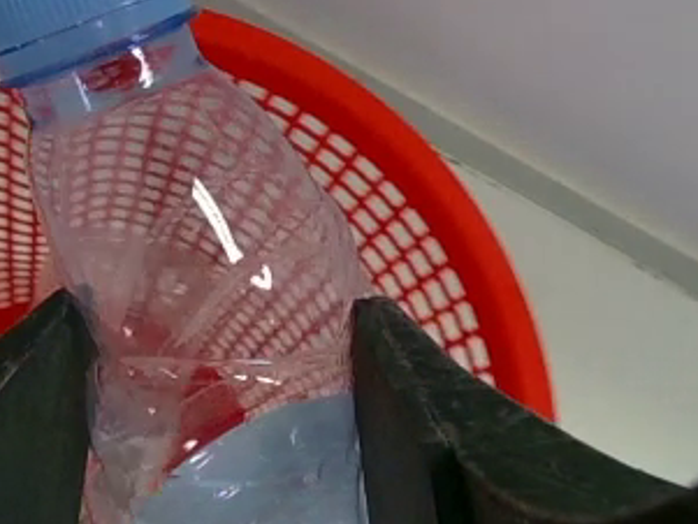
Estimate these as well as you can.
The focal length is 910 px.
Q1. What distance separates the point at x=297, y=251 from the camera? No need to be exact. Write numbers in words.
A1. six inches

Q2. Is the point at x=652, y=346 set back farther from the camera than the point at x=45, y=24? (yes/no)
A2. yes

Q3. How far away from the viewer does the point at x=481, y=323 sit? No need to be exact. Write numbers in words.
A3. eleven inches

